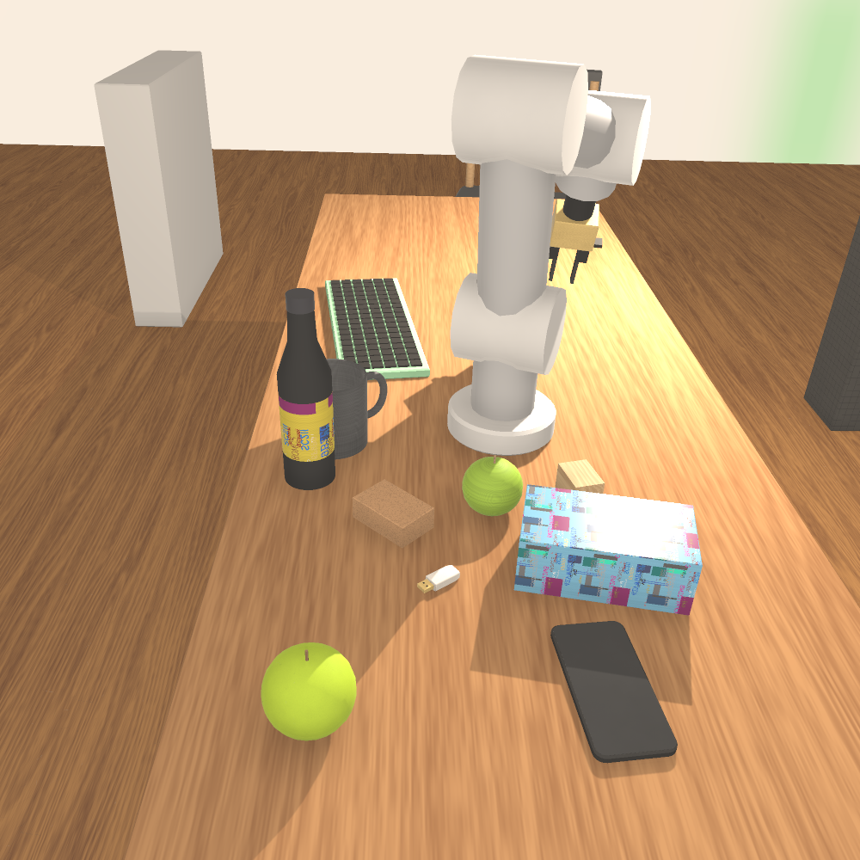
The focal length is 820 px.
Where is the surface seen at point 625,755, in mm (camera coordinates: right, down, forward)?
(155, 258, 653)

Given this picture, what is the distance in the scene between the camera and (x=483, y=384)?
1016 millimetres

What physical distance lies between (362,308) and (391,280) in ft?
0.434

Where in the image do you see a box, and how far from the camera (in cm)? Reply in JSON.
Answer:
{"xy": [609, 549], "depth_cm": 77.9}

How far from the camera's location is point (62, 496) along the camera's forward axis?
2033mm

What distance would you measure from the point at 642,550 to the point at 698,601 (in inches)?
3.65

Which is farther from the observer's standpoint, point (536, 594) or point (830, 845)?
point (536, 594)

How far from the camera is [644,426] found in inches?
43.26

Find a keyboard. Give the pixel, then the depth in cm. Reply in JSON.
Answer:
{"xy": [375, 328], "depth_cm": 129.8}

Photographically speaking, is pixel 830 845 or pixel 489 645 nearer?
pixel 830 845

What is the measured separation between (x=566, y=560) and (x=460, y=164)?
4.462m

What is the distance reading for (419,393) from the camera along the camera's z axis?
1157 millimetres

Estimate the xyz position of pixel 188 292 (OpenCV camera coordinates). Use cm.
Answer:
(-86.4, -49.1, 294.9)

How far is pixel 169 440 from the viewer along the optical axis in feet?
7.420

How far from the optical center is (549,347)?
3.191ft

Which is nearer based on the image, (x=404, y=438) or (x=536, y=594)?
(x=536, y=594)

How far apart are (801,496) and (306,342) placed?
66.16 inches

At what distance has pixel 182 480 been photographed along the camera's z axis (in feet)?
6.910

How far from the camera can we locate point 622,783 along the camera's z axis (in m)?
0.640
